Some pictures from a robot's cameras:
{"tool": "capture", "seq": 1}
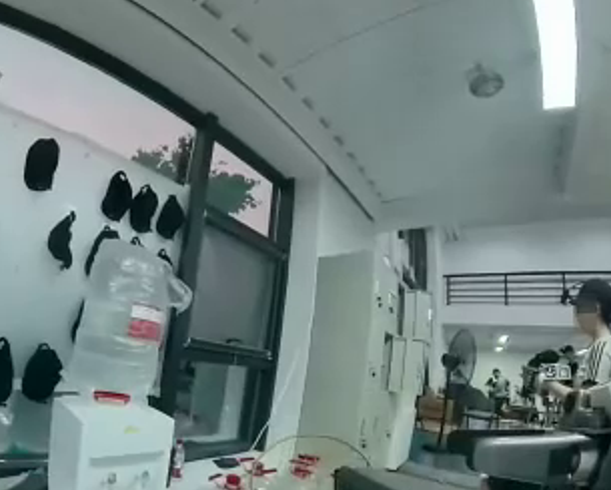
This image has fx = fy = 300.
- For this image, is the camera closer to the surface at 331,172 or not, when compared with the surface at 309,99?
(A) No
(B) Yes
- A
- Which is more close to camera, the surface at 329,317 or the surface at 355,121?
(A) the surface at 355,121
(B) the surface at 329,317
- B
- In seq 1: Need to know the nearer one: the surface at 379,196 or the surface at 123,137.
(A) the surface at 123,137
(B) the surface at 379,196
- A
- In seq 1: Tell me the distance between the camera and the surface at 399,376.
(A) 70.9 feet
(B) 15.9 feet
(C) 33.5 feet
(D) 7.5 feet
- D
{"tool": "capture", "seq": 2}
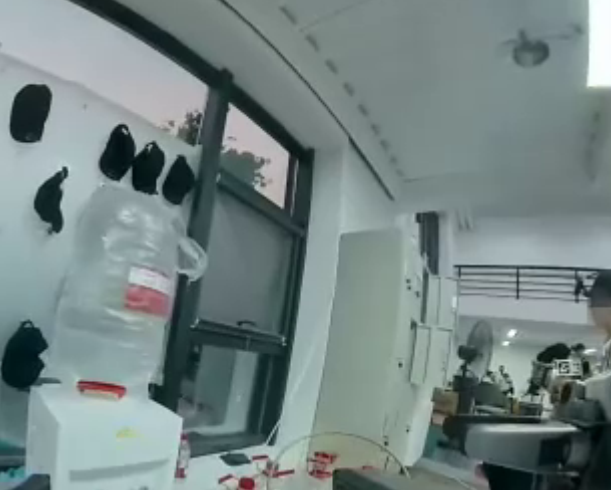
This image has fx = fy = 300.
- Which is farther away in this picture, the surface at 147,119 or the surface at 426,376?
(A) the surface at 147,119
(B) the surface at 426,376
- B
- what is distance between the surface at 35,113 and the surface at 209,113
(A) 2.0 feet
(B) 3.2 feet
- B
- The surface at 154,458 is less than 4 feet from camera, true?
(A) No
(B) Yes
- B
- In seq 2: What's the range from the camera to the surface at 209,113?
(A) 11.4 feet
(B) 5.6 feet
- B
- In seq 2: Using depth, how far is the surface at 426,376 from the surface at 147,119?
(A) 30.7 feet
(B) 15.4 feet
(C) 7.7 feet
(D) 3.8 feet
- C
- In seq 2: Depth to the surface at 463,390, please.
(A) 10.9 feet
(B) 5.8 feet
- A
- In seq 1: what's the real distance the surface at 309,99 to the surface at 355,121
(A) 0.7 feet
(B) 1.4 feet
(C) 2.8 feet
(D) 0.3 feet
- B
